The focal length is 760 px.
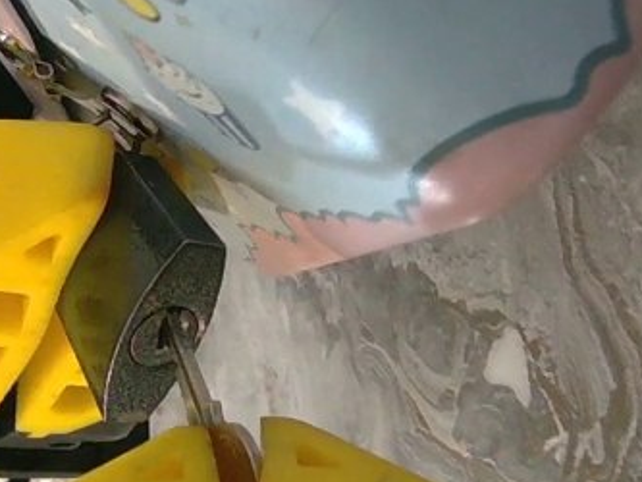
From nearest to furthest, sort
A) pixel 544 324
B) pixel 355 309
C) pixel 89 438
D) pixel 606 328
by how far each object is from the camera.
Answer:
pixel 89 438, pixel 606 328, pixel 544 324, pixel 355 309

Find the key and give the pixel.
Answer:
[195,380]

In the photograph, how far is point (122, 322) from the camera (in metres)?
0.11

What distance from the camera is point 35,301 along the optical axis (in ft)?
0.39

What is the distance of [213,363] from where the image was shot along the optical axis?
1.806ft

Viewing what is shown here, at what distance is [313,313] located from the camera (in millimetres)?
361

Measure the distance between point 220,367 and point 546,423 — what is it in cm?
35.4

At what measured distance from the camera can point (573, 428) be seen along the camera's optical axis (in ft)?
0.61

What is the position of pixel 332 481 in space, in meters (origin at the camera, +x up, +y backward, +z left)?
(-0.024, -0.078, -0.001)

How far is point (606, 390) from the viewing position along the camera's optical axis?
0.580ft

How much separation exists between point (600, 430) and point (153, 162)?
11.9 cm

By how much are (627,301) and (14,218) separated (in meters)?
0.13

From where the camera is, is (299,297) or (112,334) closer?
(112,334)

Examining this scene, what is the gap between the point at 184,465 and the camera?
81 mm

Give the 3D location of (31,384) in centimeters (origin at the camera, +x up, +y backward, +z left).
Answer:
(-2.7, -13.6, 5.4)

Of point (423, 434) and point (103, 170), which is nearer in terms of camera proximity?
point (103, 170)

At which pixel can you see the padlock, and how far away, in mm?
(159, 278), 104 mm

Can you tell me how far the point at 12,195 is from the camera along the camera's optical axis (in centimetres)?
11.0

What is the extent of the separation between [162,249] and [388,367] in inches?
7.34
